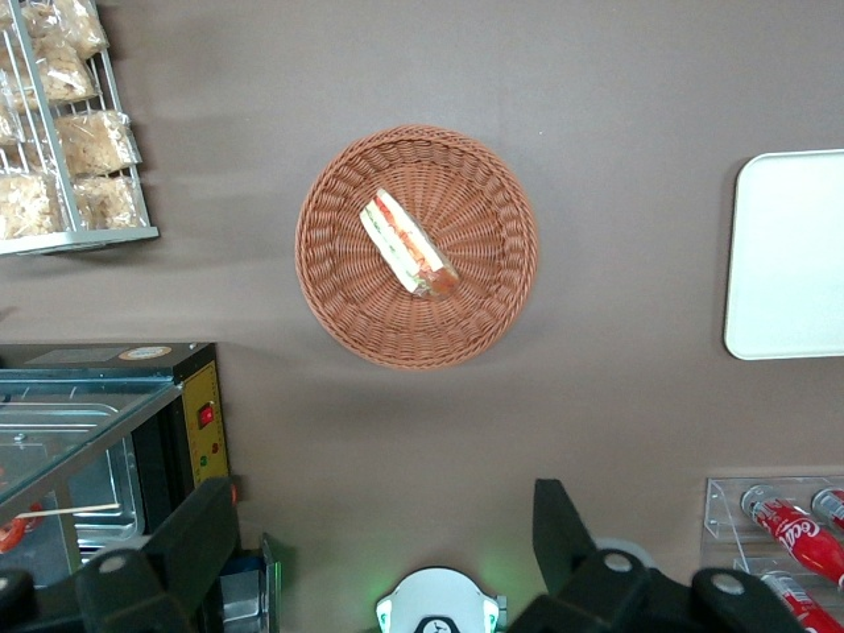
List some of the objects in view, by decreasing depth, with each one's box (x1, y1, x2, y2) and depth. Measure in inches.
1. clear plastic tray: [702, 475, 844, 624]; 29.7 in
2. white tray: [725, 150, 844, 360]; 26.4 in
3. brown wicker basket: [295, 125, 538, 369]; 25.2 in
4. red soda bottle: [741, 485, 844, 588]; 25.2 in
5. packaged bread: [74, 177, 144, 229]; 24.4 in
6. packaged bread: [55, 109, 140, 177]; 24.1 in
7. packaged bread: [0, 34, 98, 112]; 23.5 in
8. packaged bread: [360, 189, 459, 298]; 22.5 in
9. packaged bread: [0, 174, 65, 240]; 22.0 in
10. gray wire rack: [0, 0, 160, 256]; 21.1 in

